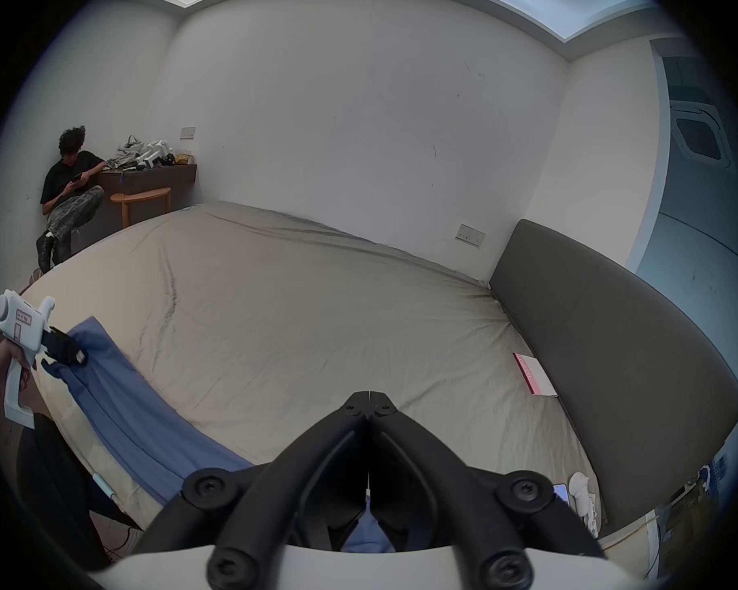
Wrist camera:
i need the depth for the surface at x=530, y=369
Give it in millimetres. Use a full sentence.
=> Measured from the camera, the surface at x=530, y=369 is 702 mm away.
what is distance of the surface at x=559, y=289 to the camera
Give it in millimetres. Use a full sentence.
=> The z-distance from the camera to the surface at x=559, y=289 is 744 mm.
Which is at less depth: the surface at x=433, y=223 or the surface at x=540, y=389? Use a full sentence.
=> Looking at the surface at x=433, y=223 and the surface at x=540, y=389, the camera sits closer to the surface at x=540, y=389.
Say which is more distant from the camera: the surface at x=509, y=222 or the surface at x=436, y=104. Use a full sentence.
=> Comparing the surface at x=436, y=104 and the surface at x=509, y=222, the more distant object is the surface at x=509, y=222.
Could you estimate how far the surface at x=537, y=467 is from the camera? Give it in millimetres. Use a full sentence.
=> The surface at x=537, y=467 has a depth from the camera of 356 mm.
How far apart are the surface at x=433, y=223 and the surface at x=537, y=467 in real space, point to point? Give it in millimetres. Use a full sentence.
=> The distance separating the surface at x=433, y=223 and the surface at x=537, y=467 is roughly 1285 mm.
